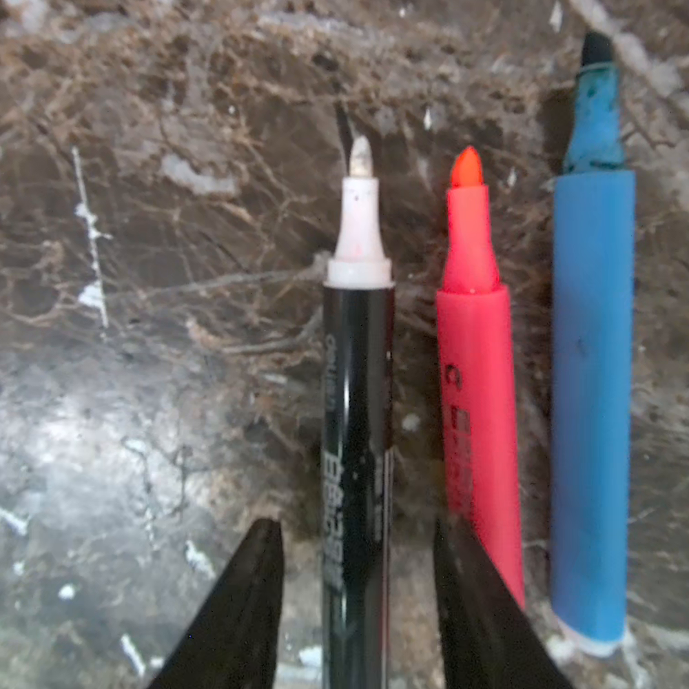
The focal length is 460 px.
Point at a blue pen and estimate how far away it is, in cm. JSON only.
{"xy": [592, 403], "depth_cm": 9.4}
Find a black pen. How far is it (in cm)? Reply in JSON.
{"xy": [357, 441], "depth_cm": 8.6}
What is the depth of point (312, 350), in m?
0.102
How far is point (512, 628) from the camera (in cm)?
6.5
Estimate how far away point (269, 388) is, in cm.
10.2
